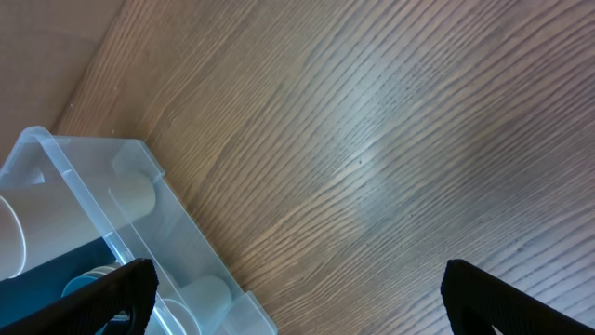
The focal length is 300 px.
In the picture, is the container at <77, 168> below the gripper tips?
No
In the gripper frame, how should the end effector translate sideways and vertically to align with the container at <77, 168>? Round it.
23 centimetres left and 6 centimetres down
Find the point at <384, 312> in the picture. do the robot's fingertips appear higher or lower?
Higher
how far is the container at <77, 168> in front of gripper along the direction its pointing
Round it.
About 21 centimetres
